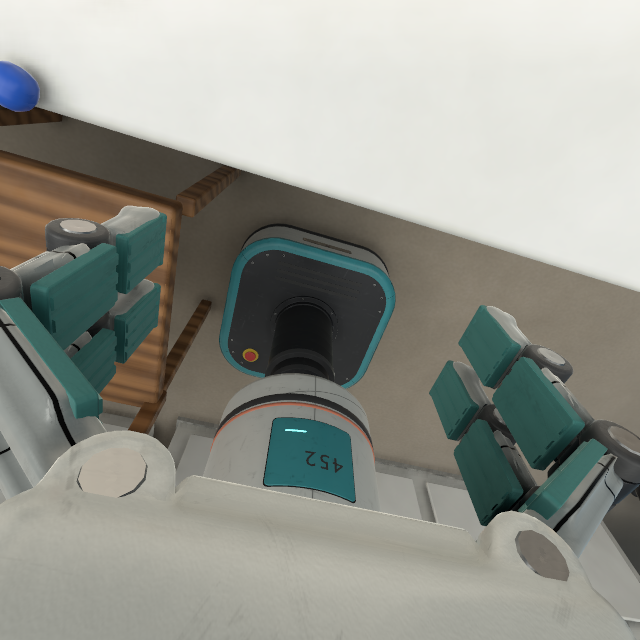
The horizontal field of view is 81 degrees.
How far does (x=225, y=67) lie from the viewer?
0.317 meters

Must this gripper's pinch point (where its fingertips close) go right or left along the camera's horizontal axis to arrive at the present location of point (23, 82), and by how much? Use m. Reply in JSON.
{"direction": "left", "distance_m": 0.239}

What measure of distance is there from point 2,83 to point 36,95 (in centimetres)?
2.4

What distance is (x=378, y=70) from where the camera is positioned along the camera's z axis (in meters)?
0.318

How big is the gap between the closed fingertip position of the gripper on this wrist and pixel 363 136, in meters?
0.260

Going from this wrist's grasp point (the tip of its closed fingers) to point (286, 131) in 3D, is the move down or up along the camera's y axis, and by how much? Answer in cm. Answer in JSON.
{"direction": "up", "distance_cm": 17.1}

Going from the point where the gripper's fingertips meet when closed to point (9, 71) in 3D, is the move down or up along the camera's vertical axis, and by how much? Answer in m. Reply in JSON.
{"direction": "up", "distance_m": 0.196}

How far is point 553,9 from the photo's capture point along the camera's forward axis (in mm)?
296

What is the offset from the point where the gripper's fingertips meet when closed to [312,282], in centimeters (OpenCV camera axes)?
(-1.8, -10.0, 86.1)

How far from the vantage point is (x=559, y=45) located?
30.8cm

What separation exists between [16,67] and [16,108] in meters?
0.031

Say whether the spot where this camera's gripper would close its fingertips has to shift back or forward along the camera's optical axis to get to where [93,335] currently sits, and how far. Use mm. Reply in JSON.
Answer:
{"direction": "back", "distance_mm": 37}

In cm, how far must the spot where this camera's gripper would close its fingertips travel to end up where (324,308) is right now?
89.5

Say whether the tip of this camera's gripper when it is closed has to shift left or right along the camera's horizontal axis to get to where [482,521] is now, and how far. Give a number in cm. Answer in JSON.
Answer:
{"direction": "right", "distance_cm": 5.2}

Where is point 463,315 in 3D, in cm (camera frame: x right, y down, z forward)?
(49.7, -1.6, 128.8)

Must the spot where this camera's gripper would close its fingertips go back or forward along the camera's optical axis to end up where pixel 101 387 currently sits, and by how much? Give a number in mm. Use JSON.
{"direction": "back", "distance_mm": 35}

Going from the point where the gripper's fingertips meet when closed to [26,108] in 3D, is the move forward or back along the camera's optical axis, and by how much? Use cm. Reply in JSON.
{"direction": "forward", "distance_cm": 16.7}

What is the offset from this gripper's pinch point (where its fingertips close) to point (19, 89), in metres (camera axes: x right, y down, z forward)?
(-0.242, -0.185, 0.153)

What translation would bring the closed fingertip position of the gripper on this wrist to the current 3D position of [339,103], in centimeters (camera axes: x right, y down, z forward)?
(1.9, -19.0, 18.1)

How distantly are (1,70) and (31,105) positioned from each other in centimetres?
2.8
